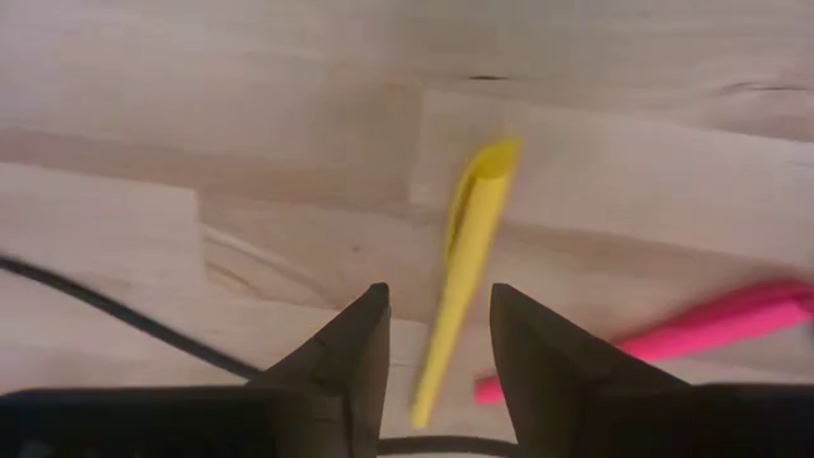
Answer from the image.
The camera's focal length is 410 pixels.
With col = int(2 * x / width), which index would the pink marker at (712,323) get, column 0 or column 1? Column 1.
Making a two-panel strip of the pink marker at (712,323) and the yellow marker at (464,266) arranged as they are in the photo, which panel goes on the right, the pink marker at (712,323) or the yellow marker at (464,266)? The pink marker.
